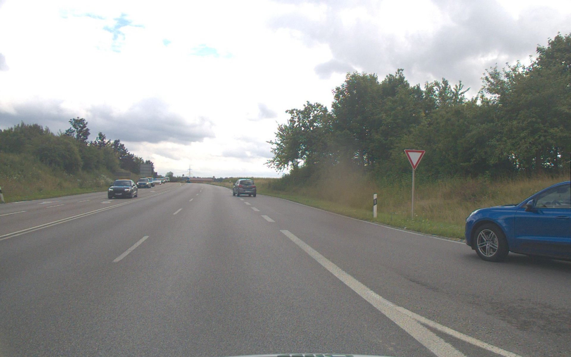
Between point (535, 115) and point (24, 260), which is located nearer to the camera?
point (24, 260)

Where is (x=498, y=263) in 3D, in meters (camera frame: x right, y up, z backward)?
(4.06, -1.63, -9.35)

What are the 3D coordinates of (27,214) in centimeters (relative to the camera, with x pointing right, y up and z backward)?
(-1191, -165, -2175)

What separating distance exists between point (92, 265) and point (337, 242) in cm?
573

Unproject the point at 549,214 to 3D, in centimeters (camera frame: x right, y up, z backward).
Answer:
(465, -66, -861)

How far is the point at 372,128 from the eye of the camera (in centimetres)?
4163

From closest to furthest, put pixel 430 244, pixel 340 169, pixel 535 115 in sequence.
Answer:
pixel 430 244, pixel 535 115, pixel 340 169

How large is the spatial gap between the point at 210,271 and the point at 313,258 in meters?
2.31

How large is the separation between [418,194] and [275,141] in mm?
33634

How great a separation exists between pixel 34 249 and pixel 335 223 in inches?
389

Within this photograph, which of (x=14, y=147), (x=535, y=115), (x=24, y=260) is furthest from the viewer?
(x=14, y=147)

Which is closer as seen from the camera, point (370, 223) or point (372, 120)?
point (370, 223)

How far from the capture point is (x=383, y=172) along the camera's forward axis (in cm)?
3499

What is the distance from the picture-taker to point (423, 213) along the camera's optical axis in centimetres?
2213

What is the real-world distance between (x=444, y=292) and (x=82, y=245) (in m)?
8.27

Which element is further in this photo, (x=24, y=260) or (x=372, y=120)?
(x=372, y=120)

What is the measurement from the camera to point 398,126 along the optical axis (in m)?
39.1

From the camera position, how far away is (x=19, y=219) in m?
18.8

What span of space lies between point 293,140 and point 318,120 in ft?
12.2

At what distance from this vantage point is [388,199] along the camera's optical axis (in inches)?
1205

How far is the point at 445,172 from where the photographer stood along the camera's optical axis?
2848cm

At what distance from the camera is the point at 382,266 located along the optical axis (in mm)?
8522

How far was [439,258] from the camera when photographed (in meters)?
9.59
